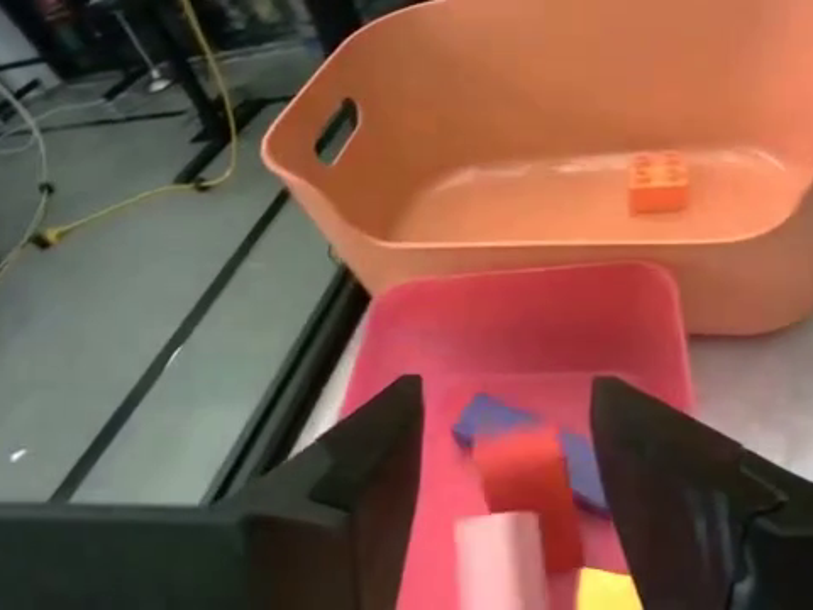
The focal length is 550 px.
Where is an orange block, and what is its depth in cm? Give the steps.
Pixel: (658, 168)
Endpoints: (629, 182), (688, 182)
Size in pixels = 688 - 629 = 59 px
Physical size ≈ 3.3 cm
Distance from the camera = focal length · physical size / size in pixels = 550 · 3.3 / 59 = 30.8 cm
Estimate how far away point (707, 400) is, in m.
0.242
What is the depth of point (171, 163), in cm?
264.2
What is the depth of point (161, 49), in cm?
231.9
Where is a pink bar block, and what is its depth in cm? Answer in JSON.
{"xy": [502, 548], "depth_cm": 16.6}
